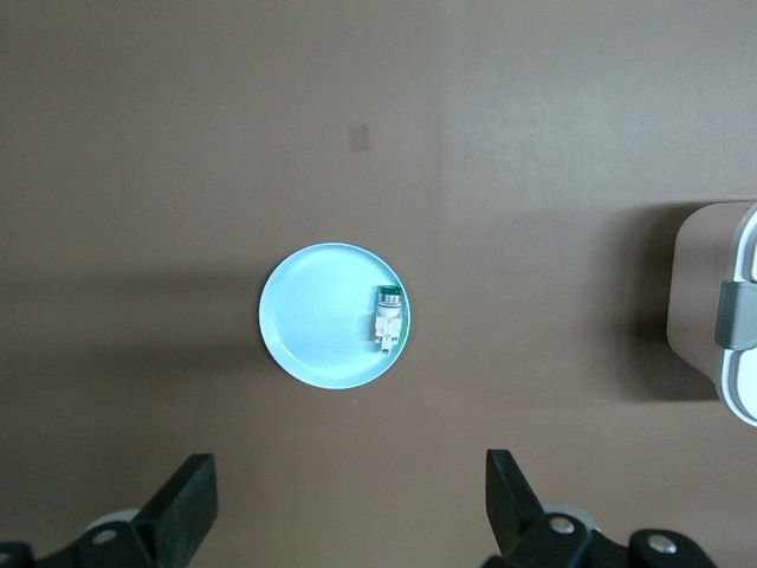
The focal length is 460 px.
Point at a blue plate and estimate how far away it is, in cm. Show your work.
Location: (316, 312)
Edges: (259, 315), (409, 315)
Span in pixels = 409 - 259 = 150 px
Actual span ≈ 18.5 cm
Depth = focal length · actual span / span in pixels = 460 · 18.5 / 150 = 56.7 cm
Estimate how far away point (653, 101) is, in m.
0.527
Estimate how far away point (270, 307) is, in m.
0.568
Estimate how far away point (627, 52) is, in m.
0.516
